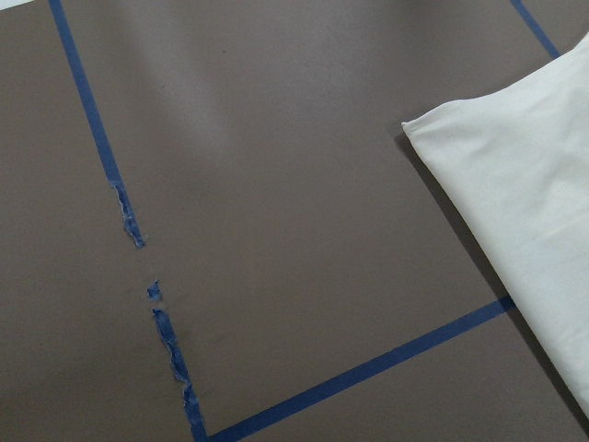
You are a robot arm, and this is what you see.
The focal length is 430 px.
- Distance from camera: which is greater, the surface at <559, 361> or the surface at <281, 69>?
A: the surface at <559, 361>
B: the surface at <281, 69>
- B
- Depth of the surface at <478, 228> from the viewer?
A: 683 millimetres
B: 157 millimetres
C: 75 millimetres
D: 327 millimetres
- D
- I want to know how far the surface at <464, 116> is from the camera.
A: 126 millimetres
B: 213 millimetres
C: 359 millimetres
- C
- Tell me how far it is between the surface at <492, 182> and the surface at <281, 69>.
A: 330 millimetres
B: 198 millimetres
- B
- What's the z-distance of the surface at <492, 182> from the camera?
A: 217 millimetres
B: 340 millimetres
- B
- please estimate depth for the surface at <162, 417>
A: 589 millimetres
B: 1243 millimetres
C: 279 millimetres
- C
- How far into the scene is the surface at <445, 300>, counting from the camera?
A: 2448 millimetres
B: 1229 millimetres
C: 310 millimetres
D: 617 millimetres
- C
